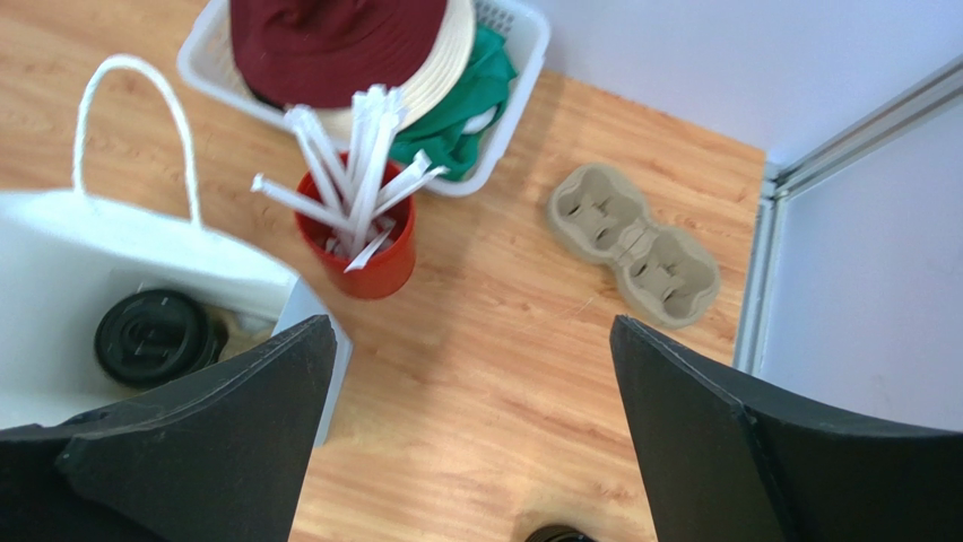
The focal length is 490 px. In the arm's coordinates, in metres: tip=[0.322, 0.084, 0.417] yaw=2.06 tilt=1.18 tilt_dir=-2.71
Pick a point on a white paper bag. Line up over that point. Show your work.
White paper bag: at (92, 248)
Going straight down, the gripper lands at: (427, 392)
Offset right in the picture: about -0.242 m
Offset up in the picture: about 0.084 m
Picture right, in the arm's axes = (cos(yaw), sin(yaw)) = (cos(2.06), sin(2.06)) = (-0.470, 0.883)
Picture up, in the arm's axes = (-sin(yaw), cos(yaw)) = (-0.883, -0.470)
Move = offset right * picture right + offset up * picture up = -0.242 * (-0.470, 0.883) + 0.084 * (-0.883, -0.470) = (0.040, -0.253) m
Target = tip + move = (0.322, 0.084) + (0.040, -0.253) = (0.362, -0.169) m
Distance to move = sqrt(0.040^2 + (-0.253)^2) = 0.256 m
Lined up already (within 0.02 m)? 0.256 >= 0.02, so no
